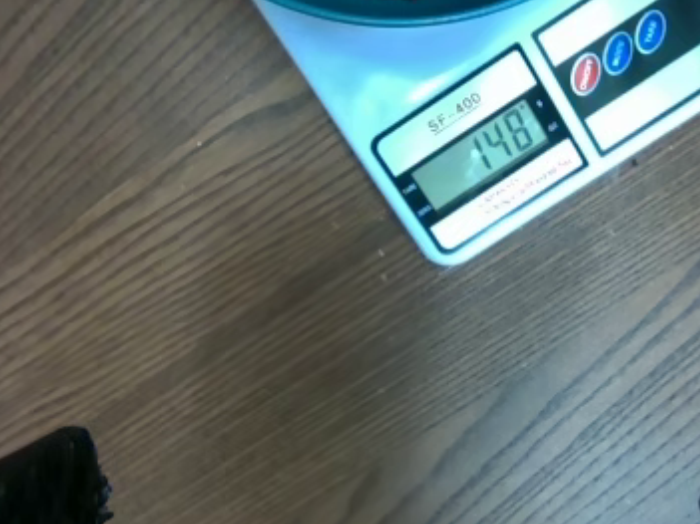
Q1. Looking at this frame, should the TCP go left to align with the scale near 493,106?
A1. nope

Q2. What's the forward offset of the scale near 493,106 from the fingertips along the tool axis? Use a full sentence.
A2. The forward distance from the fingertips along the gripper's pointing direction to the scale near 493,106 is 17.5 centimetres.

